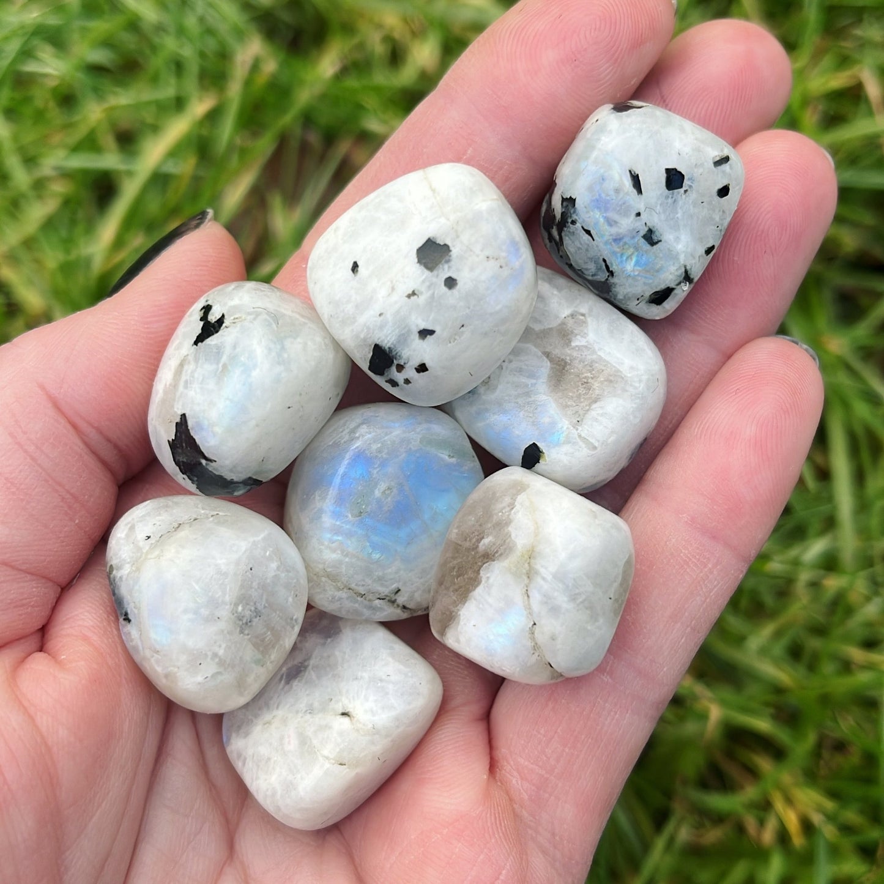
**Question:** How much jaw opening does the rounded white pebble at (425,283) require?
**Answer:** 25 millimetres

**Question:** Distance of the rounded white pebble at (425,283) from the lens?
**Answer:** 158 millimetres

